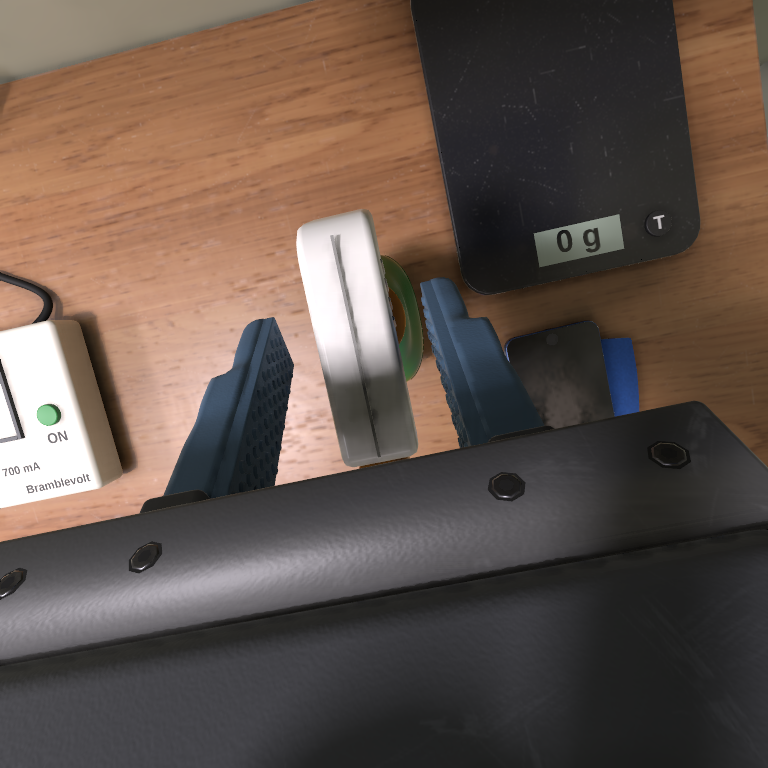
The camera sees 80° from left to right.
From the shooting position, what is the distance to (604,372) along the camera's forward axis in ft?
1.12

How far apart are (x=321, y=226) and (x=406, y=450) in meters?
0.07

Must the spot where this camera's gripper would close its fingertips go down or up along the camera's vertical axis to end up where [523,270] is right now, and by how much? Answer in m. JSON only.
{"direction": "up", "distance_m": 0.062}

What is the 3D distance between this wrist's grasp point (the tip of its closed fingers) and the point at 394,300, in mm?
30

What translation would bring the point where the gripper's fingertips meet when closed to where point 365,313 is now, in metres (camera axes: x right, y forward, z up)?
(0.004, -0.017, 0.001)

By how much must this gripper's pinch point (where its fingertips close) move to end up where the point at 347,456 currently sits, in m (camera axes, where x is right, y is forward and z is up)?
(-0.001, -0.013, -0.041)

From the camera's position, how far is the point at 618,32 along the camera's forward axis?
1.005 ft

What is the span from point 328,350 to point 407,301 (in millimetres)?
127

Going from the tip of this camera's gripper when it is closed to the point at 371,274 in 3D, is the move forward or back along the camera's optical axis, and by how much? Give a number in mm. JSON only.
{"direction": "back", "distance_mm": 18}

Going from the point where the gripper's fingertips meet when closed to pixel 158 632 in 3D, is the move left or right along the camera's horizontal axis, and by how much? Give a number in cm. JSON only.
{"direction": "left", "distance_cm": 1.7}

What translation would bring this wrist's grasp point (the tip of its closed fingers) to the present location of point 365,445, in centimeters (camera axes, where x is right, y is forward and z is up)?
(0.4, -1.4, -3.8)

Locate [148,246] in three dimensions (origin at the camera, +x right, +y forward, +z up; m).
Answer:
(-0.183, 0.355, 0.107)

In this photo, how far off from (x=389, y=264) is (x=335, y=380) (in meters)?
0.14

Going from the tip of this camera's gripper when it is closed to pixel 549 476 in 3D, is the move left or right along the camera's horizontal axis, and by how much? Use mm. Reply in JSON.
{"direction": "right", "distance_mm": 31}

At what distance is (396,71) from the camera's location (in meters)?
0.33

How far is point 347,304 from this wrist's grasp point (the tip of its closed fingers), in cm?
1.9

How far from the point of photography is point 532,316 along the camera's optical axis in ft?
1.15

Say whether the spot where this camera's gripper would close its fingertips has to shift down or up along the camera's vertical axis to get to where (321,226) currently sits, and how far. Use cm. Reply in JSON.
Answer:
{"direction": "up", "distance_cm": 2.8}

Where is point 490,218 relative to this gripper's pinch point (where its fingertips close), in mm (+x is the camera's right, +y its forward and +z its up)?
(86, 174, 98)

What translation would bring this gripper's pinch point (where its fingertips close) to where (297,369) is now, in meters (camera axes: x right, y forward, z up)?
(-0.059, 0.212, -0.008)
